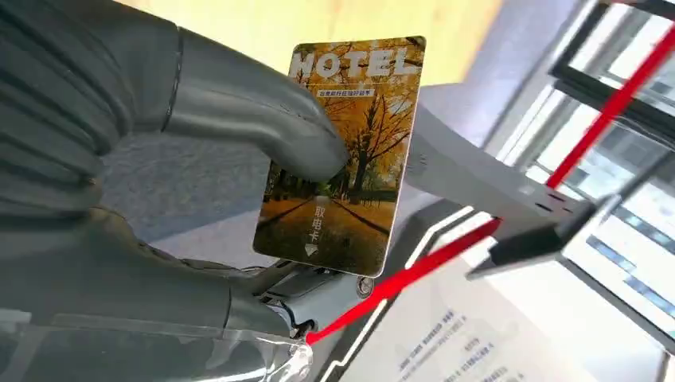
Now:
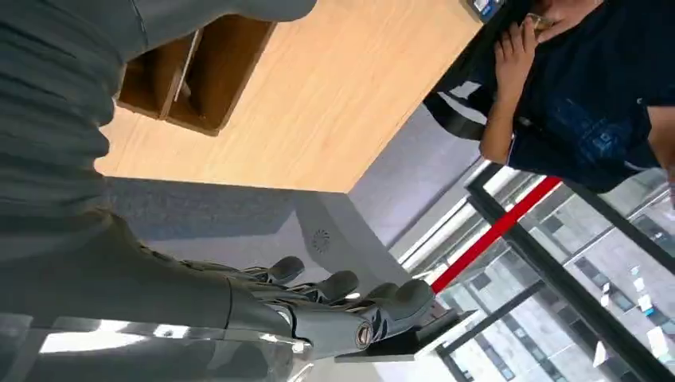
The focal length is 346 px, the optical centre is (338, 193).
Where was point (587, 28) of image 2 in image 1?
out of view
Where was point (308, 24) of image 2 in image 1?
out of view
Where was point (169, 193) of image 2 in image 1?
[254, 163]
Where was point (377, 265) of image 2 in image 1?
[487, 173]
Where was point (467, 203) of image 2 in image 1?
[555, 90]
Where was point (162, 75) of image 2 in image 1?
out of view
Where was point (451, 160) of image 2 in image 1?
[527, 43]
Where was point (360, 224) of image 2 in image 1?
[453, 137]
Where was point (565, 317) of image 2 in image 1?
out of view
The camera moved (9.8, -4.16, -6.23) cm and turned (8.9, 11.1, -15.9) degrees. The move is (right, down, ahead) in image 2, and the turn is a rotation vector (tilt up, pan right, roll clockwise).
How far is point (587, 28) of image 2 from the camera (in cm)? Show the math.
In image 1: out of view, so can't triangulate
Depth by eye: about 78.0 cm
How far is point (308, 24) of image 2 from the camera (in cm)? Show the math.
In image 1: out of view, so can't triangulate
Depth by eye: about 35.0 cm
